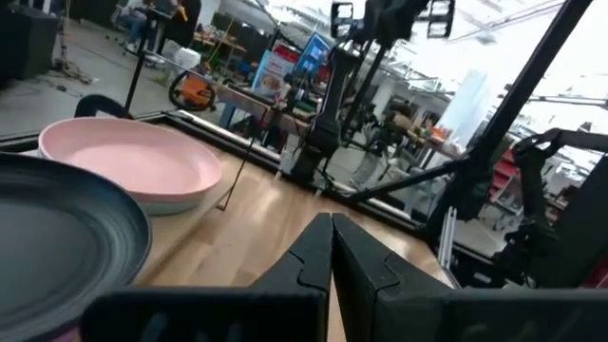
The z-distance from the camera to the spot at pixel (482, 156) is 71.8 centimeters.
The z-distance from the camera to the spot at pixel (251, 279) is 37.9 centimeters.
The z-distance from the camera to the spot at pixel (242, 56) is 459.1 centimeters.
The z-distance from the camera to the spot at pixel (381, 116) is 197.7 centimeters.
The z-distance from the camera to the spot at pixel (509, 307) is 3.5 centimeters.
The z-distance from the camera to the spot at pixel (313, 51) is 302.0 centimeters.
